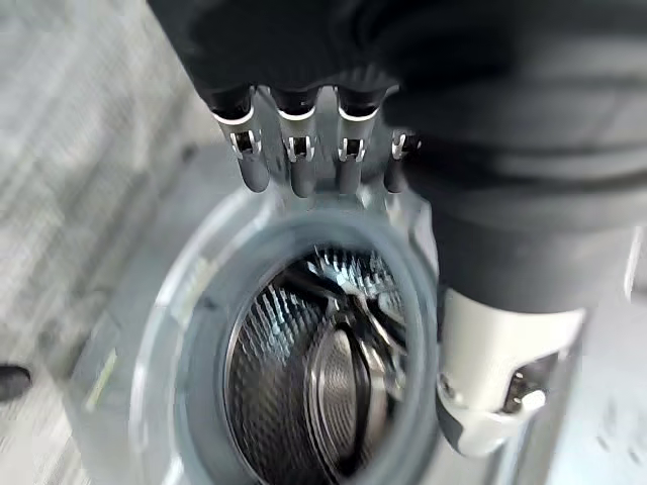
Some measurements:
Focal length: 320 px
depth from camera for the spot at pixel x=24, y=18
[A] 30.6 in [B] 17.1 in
[B] 17.1 in
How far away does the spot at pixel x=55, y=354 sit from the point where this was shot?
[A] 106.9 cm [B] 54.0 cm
[B] 54.0 cm
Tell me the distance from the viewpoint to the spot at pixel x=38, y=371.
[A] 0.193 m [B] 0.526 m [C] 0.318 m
[B] 0.526 m
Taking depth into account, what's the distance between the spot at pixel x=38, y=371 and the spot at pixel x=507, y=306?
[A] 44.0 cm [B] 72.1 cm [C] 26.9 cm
[B] 72.1 cm
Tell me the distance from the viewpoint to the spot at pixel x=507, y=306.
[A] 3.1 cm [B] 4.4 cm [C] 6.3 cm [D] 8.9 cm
[C] 6.3 cm
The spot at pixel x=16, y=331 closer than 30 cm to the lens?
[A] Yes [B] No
[B] No
